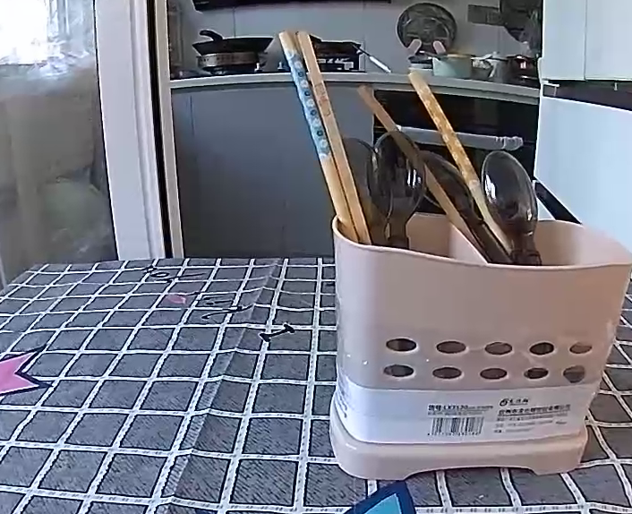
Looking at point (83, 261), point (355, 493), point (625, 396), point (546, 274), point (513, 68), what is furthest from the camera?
point (513, 68)

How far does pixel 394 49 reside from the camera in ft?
7.653

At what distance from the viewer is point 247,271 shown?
601 millimetres

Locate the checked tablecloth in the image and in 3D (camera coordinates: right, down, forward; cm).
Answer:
(17, 512), at (-16.6, 13.1, 24.8)

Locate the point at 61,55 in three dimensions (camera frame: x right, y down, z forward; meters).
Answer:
(-0.316, -0.282, 0.635)

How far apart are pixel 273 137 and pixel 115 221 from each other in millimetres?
1434

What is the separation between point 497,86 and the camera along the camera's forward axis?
1840 millimetres

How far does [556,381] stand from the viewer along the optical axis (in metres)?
0.268

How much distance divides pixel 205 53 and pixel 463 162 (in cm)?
210.8

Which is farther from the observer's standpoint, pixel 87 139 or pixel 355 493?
pixel 87 139

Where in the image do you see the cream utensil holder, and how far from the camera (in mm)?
(474, 351), 259 mm

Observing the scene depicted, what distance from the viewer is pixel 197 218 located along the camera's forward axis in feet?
7.202

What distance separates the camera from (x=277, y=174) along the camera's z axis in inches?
82.14

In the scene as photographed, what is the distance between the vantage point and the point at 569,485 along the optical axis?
272mm

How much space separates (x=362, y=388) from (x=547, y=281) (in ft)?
0.348

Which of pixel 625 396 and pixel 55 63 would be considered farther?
pixel 55 63

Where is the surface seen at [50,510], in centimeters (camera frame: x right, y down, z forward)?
(-14.5, 13.0, 25.1)

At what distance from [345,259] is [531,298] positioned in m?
0.089

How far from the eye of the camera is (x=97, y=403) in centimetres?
35.3
